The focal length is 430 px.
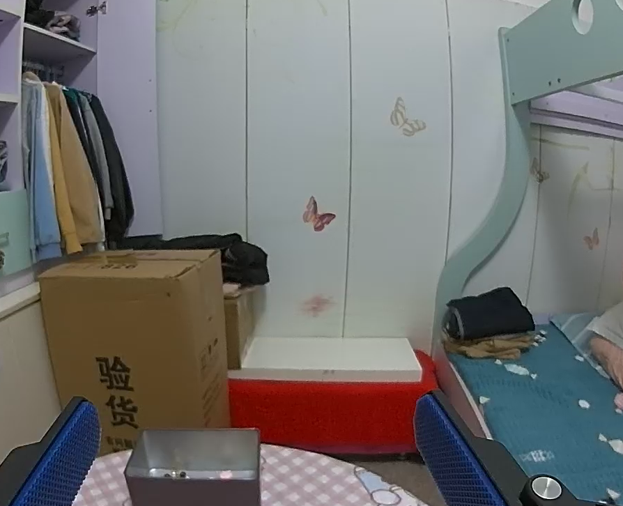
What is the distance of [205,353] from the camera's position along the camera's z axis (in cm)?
112.7

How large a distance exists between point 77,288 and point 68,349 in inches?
7.60

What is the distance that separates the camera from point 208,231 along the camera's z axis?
171.5 centimetres

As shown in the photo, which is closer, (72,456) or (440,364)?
(72,456)

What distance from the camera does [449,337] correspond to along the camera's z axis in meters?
1.570

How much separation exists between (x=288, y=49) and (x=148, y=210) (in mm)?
856

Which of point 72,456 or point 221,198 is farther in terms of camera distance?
point 221,198

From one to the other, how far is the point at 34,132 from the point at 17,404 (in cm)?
81.0

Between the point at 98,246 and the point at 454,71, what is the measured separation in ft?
4.981

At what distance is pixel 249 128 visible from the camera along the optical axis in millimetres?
1638

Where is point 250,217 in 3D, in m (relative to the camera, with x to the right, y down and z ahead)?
(-0.240, -0.144, 1.702)

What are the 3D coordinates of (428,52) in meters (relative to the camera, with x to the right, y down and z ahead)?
(0.488, -0.802, 1.557)

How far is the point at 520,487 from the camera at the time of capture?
0.074 meters

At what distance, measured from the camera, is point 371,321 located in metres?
1.770

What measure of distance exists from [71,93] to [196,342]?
1.005 metres

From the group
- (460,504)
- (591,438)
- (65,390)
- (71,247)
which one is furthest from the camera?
(71,247)

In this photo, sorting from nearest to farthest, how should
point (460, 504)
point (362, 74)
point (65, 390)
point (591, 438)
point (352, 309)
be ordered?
point (460, 504), point (591, 438), point (65, 390), point (362, 74), point (352, 309)

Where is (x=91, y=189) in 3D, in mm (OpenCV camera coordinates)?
(-715, -221, 1280)

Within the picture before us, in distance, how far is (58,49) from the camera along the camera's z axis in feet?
4.292

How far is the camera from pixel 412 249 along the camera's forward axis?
5.597ft

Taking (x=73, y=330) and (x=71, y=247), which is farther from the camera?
(x=71, y=247)

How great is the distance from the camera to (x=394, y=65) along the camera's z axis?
5.163 ft

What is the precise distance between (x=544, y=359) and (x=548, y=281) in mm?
424
